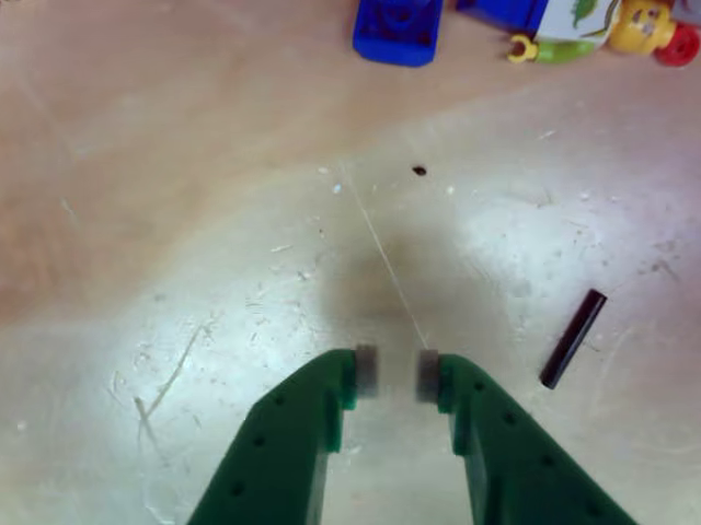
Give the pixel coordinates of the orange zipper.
no orange zipper in this image
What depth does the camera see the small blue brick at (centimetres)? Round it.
13 centimetres
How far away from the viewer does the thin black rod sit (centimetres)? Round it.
14 centimetres
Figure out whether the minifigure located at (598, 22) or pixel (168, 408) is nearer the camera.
the minifigure located at (598, 22)
